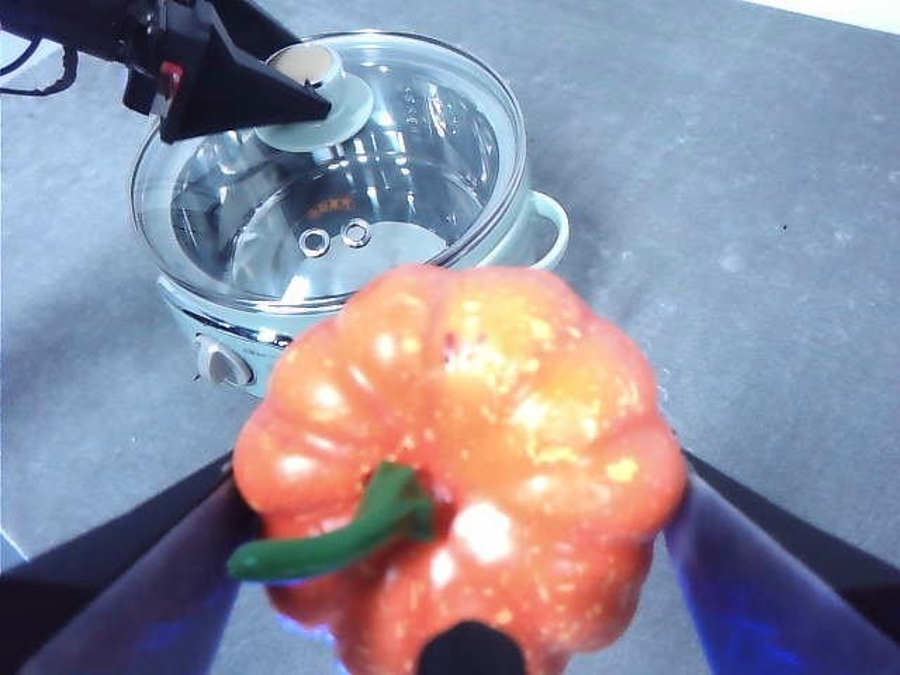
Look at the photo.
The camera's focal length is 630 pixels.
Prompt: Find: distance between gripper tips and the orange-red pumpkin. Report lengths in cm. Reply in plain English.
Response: Something like 3.6 centimetres.

